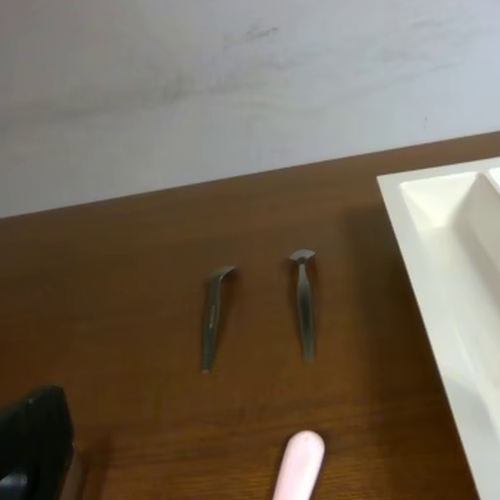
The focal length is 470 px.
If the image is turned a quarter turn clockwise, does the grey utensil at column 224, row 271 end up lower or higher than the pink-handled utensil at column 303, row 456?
higher
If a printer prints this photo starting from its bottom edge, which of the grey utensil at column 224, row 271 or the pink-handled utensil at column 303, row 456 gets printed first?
the pink-handled utensil
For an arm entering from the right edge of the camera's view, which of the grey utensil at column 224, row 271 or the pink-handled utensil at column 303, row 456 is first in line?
the pink-handled utensil
